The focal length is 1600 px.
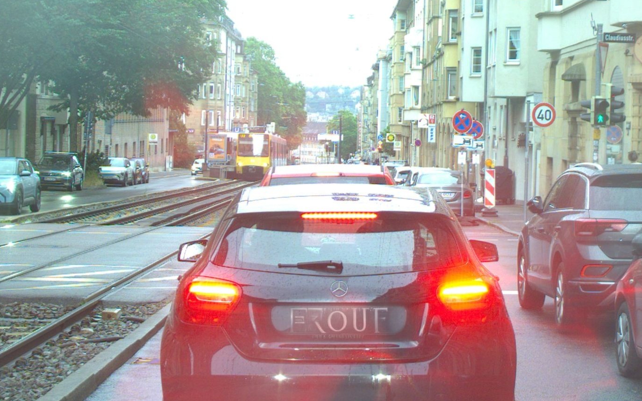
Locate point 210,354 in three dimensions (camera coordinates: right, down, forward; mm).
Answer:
(-523, 726, 7614)

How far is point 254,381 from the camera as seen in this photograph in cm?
756

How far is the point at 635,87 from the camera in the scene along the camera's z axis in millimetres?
36636

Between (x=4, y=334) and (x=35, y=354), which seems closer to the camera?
(x=35, y=354)

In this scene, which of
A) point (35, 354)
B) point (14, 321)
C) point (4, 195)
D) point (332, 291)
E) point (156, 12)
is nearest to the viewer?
point (332, 291)

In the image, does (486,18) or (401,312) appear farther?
(486,18)

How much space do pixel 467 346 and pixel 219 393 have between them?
1198 mm

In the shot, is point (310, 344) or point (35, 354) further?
point (35, 354)

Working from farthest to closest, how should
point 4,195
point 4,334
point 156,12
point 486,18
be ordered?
point 486,18
point 156,12
point 4,195
point 4,334

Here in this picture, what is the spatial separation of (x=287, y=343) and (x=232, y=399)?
37cm

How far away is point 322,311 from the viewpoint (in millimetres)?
7572

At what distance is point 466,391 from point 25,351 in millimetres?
5934

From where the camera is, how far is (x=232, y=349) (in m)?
7.65

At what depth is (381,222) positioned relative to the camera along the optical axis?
25.6ft

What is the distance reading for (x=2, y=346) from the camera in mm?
14164

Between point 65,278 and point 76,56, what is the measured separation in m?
45.1

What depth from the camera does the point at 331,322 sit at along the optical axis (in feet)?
24.9

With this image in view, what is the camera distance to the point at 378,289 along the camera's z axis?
7582 mm

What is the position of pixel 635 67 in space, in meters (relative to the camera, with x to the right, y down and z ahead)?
(7.28, -3.06, 36.82)

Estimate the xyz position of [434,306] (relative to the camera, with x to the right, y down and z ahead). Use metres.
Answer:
(0.54, 0.50, 7.62)

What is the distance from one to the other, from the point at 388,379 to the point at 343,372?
0.22 metres

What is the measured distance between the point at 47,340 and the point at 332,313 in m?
6.34

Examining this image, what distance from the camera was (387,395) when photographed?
7.51 metres
